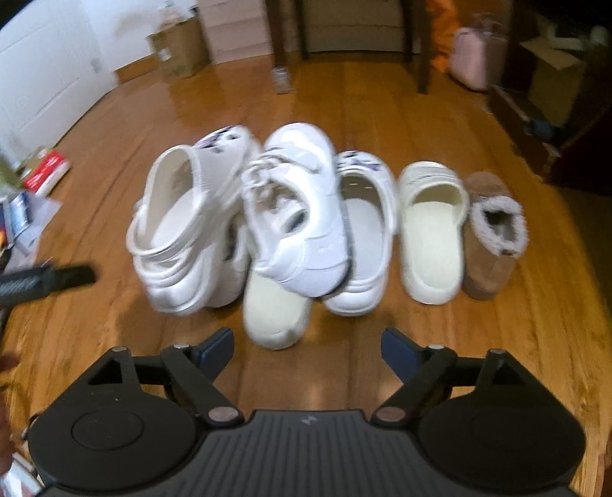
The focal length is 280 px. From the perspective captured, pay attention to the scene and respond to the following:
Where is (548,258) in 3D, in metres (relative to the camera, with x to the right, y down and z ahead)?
(0.415, -0.009, 0.361)

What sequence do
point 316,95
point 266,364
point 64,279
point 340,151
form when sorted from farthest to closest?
point 316,95
point 340,151
point 266,364
point 64,279

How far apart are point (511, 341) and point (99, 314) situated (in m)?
0.664

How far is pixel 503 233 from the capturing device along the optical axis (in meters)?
0.330

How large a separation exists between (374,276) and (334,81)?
72.2cm

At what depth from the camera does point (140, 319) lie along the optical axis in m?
0.393

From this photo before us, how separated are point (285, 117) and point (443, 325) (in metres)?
0.591

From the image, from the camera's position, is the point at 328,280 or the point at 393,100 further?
the point at 393,100

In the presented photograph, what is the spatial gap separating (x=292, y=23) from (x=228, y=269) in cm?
110.0

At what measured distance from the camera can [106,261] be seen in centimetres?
46.8

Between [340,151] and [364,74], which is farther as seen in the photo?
[364,74]

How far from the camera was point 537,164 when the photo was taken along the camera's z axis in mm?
442

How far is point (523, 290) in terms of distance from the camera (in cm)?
34.2

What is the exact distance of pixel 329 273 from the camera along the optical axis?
0.874 ft

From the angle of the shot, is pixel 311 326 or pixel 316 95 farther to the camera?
pixel 316 95

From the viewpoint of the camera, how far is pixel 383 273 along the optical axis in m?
0.327

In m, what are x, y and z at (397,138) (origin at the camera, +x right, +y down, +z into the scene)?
(0.195, -0.271, 0.555)

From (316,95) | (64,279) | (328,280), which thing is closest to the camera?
(64,279)

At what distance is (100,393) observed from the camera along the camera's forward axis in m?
0.053

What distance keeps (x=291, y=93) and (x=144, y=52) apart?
1228 millimetres

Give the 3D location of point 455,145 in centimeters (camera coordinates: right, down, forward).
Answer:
(32.9, -26.4, 53.3)

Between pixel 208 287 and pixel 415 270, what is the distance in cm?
25.6

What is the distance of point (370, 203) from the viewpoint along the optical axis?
15.98 inches
